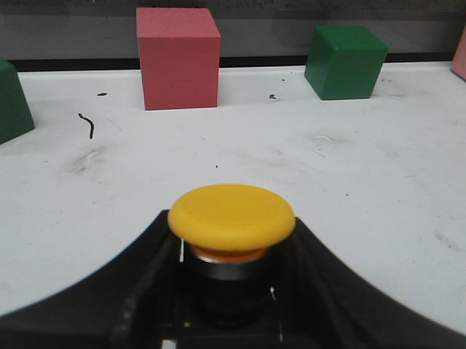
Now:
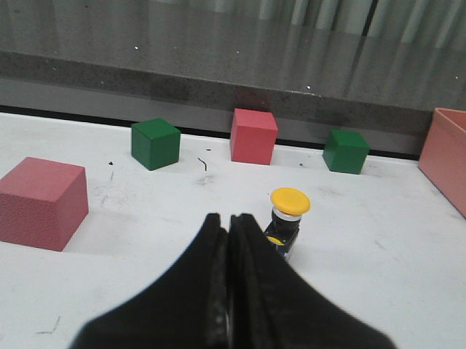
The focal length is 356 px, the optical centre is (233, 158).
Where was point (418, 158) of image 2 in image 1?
[451, 57]
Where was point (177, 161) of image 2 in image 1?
[32, 126]
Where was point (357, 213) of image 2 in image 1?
[385, 175]
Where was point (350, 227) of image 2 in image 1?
[382, 211]
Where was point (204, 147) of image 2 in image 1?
[93, 90]
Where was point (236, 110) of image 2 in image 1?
[139, 10]
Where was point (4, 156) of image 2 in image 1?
out of view
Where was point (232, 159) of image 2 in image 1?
[147, 106]
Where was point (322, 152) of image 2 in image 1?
[303, 69]
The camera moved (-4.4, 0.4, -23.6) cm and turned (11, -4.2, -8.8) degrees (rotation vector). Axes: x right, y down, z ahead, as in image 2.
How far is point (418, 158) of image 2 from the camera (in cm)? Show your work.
Same point in image 1: (451, 57)
Lens distortion: small
Without the rotation = (451, 57) rotated by (-11, 4.2, 8.8) degrees = (490, 161)
Disparity in x = 490 - 418 = 72 px
Pixels from centre = 490 - 233 = 257 px
Depth = (focal length × move right - pixels from centre × move ahead) / disparity = (356 × (-4.4) - 257 × (-23.6)) / 72 = (-1566.4 - (-6065.2)) / 72 = 4498.8 / 72 = 62.5 cm
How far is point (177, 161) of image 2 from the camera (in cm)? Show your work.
Same point in image 1: (32, 126)
Lens distortion: small
Without the rotation = (32, 126) rotated by (-11, 4.2, 8.8) degrees = (68, 167)
Disparity in x = 68 - 177 = -109 px
Pixels from centre = 68 - 233 = -165 px
Depth = (focal length × move right - pixels from centre × move ahead) / disparity = (356 × (-4.4) - (-165) × (-23.6)) / (-109) = (-1566.4 - 3894) / (-109) = -5460.4 / (-109) = 50.1 cm
